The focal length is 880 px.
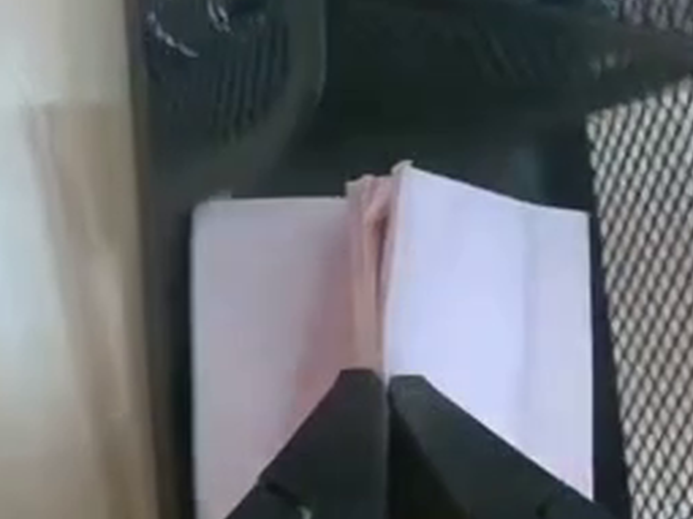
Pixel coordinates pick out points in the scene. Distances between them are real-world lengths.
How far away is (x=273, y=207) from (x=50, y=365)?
41 mm

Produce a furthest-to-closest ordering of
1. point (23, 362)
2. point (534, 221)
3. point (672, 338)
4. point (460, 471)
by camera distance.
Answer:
point (672, 338) → point (534, 221) → point (23, 362) → point (460, 471)

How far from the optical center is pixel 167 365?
0.137 metres

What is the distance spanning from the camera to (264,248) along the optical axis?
135 mm

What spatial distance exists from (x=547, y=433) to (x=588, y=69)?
6.4 centimetres

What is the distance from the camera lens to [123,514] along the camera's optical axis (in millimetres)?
133

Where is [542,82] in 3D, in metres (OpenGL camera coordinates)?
(0.035, 0.032, -0.159)

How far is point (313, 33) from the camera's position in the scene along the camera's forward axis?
10.4 centimetres

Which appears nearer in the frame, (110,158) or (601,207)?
(110,158)

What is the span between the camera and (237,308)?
0.438 feet

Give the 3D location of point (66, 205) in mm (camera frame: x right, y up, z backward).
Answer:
(-43, 8, -134)

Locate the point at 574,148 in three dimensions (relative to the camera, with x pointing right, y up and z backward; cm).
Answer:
(4.8, 2.4, -18.9)

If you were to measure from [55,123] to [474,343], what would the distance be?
7.3 centimetres

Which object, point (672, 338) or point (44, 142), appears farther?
point (672, 338)

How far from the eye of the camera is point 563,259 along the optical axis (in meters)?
0.155

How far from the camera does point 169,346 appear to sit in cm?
13.8

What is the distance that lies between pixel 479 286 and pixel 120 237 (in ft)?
0.188

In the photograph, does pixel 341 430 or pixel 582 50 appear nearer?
pixel 341 430

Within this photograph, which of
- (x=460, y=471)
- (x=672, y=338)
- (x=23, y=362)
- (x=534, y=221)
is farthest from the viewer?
(x=672, y=338)

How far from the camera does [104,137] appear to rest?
140mm

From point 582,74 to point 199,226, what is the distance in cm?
7.5

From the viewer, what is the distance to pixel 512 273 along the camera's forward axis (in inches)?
5.74

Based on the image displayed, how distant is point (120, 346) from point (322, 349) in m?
0.032
